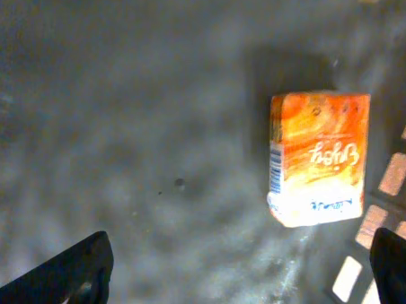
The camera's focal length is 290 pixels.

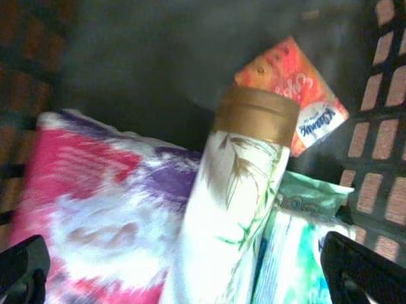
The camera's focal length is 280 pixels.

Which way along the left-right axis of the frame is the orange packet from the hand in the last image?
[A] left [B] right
[B]
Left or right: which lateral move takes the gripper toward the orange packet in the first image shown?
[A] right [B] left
[A]
